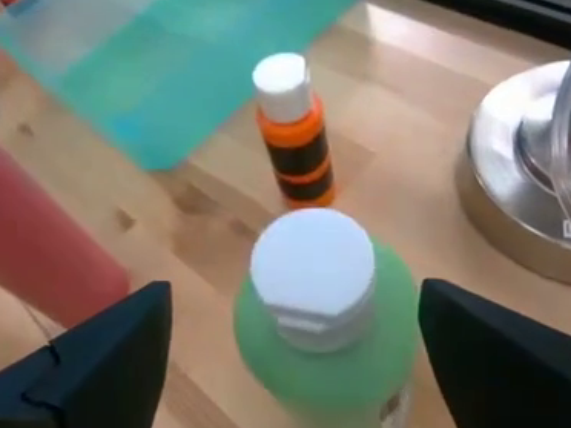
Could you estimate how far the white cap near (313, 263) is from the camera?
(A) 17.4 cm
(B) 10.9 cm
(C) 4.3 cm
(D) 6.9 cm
(B)
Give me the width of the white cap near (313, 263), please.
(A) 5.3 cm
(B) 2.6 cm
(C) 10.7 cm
(B)
